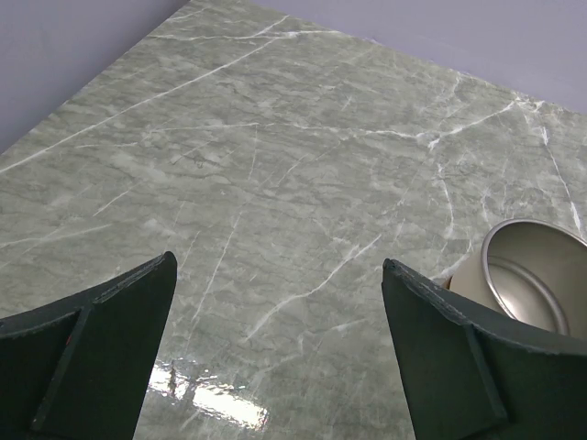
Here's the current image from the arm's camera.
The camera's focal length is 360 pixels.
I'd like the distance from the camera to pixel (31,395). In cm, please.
6.9 cm
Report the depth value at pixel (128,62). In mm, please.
353 mm
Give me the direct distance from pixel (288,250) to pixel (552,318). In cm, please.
17.2 cm
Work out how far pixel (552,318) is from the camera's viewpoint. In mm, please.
218 mm
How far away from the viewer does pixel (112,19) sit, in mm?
360 mm
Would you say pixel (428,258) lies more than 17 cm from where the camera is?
Yes
